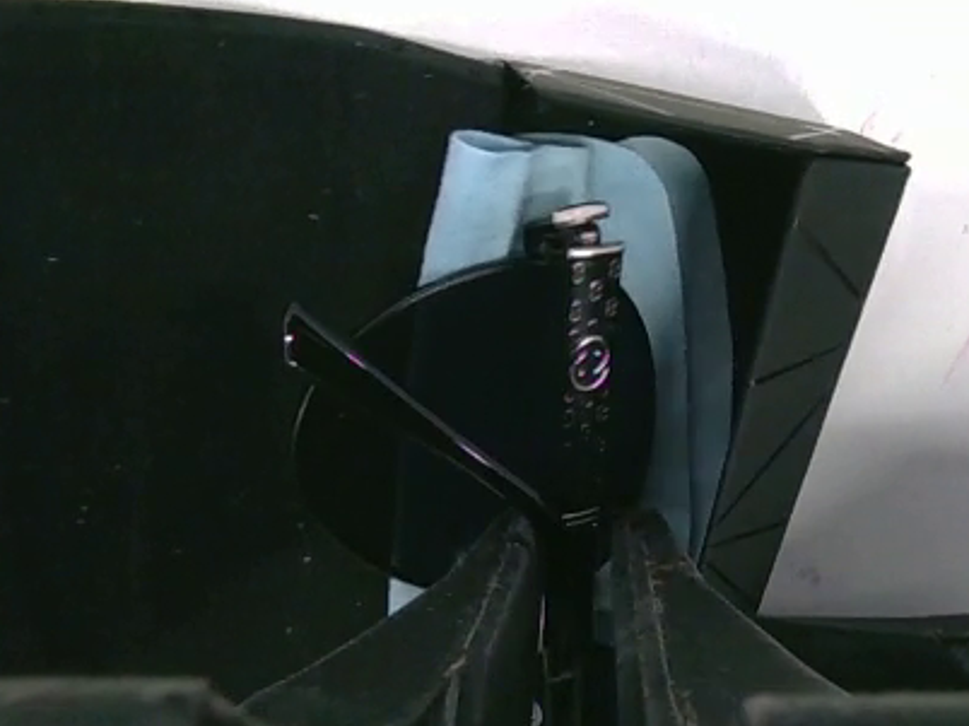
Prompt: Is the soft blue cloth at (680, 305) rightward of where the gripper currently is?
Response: Yep.

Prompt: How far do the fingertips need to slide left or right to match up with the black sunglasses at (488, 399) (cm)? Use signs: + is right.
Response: -1.2

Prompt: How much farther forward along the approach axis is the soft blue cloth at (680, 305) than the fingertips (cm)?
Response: 1.2

